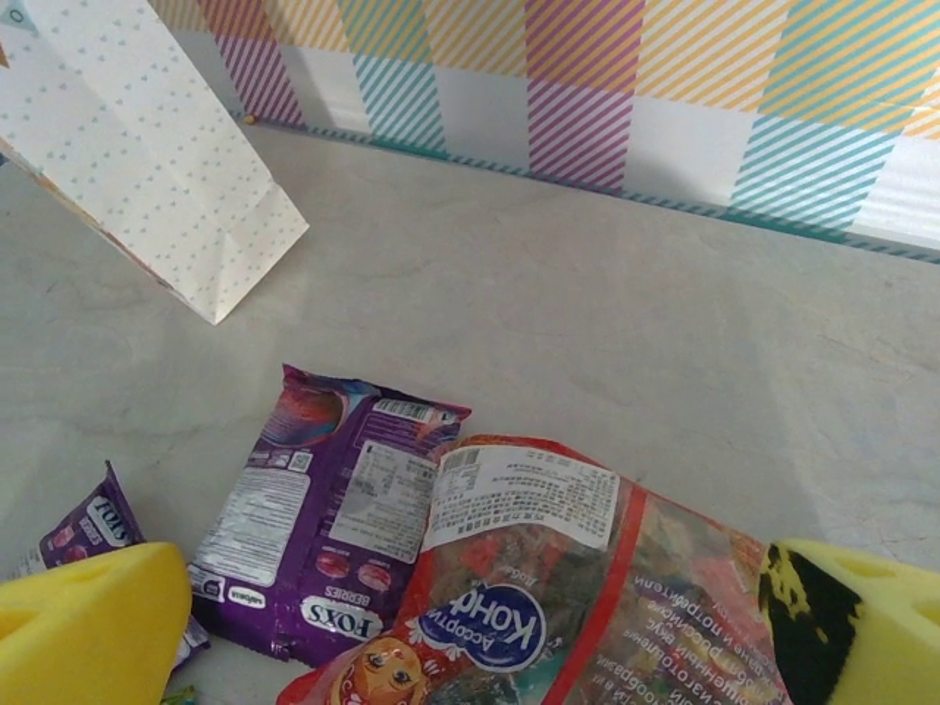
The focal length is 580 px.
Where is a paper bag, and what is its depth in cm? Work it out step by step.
Location: (109, 113)
Edges: (74, 209), (193, 66)
Span in the image = √((193 - 74)² + (209 - 66)²) = 186 px
Real span ≈ 11.2 cm
Distance = focal length · real span / span in the image = 580 · 11.2 / 186 = 34.9 cm
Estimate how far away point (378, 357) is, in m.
0.420
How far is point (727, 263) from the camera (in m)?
0.429
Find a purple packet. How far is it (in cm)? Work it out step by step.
Location: (301, 569)
Edges: (270, 654), (367, 383)
Span in the image = √((367 - 270)² + (654 - 383)²) = 288 px
Real span ≈ 16.2 cm
Distance = focal length · real span / span in the image = 580 · 16.2 / 288 = 32.6 cm
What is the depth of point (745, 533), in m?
0.287
